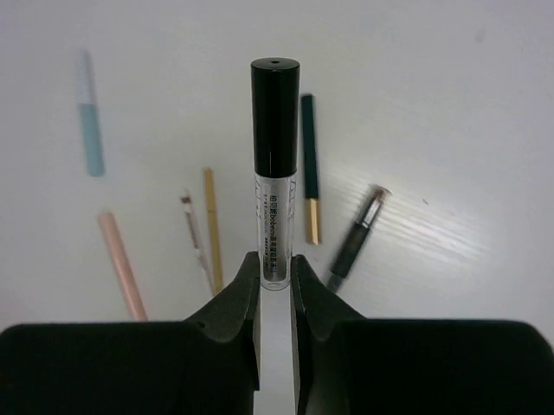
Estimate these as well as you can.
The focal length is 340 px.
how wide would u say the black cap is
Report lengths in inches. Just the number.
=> 0.5
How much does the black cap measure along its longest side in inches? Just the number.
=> 1.3
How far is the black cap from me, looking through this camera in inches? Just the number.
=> 3.3
